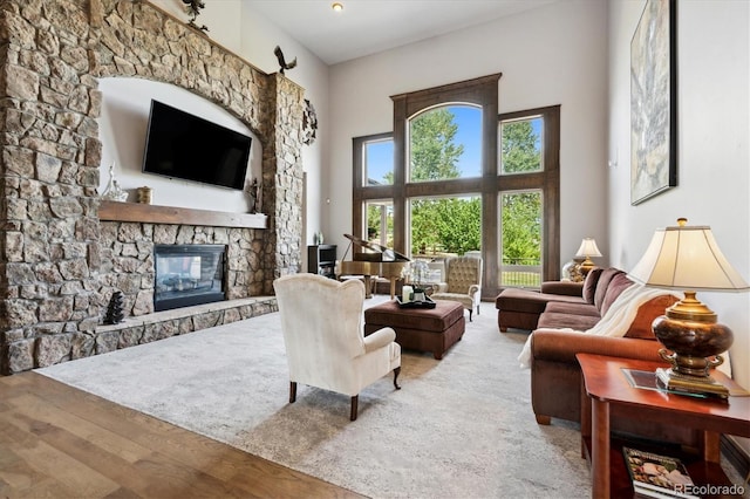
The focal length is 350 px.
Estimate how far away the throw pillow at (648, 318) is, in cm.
200.6
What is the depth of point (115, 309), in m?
3.982
